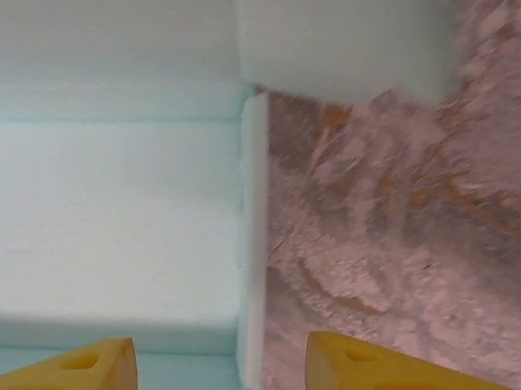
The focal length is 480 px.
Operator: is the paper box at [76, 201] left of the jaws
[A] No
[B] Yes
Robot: [B]
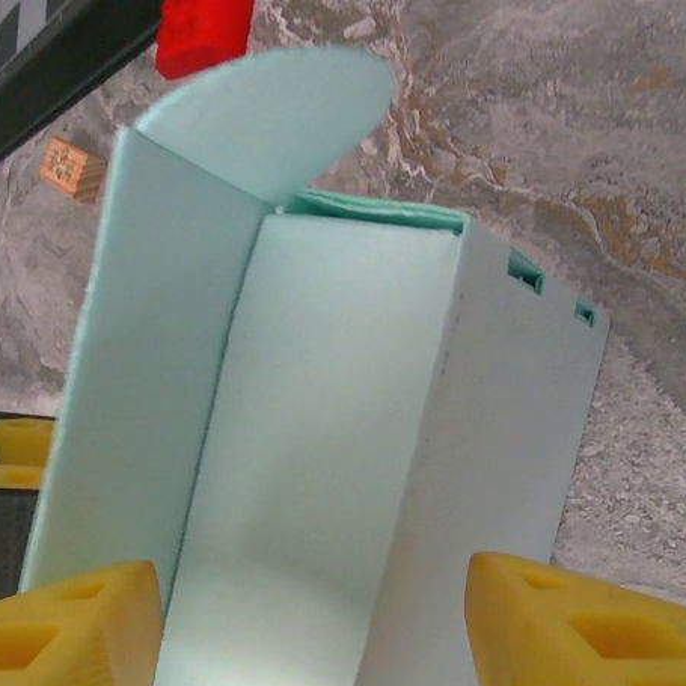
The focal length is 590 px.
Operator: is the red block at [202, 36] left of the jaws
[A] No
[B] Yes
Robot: [B]
